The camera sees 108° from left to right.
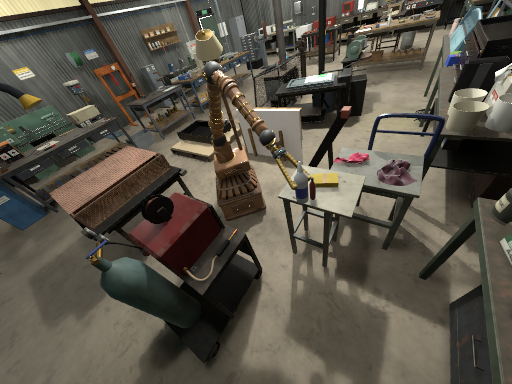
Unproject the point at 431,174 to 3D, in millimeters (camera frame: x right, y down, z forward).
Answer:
(1977, -197, 2096)

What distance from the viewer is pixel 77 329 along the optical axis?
1.758 meters

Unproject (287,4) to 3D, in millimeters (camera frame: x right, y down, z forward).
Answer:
(1374, -8181, 8117)

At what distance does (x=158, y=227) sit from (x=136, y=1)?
27.400 feet

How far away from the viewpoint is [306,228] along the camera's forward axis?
191.2cm

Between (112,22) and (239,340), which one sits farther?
(112,22)

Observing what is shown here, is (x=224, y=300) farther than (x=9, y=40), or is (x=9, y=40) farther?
(x=9, y=40)

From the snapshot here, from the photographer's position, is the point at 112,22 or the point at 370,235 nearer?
the point at 370,235

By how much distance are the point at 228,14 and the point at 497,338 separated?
11.948m

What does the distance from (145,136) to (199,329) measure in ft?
14.699

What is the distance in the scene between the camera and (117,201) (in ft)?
6.424

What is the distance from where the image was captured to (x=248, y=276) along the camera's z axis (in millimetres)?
1585

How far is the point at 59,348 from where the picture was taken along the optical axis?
5.489 ft

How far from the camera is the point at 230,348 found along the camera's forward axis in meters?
1.393

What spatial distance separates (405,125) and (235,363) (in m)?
3.639

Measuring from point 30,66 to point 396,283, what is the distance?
8089 millimetres

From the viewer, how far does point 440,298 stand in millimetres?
1324

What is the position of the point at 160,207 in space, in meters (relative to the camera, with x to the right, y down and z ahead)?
(-0.540, 0.088, 1.052)

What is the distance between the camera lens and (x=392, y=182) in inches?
48.32

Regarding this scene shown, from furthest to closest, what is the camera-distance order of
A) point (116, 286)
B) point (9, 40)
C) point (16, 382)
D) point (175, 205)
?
point (9, 40)
point (16, 382)
point (175, 205)
point (116, 286)

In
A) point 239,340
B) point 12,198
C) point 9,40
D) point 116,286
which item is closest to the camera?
point 116,286

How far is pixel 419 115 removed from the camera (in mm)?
1214

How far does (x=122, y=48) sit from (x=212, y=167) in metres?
5.850
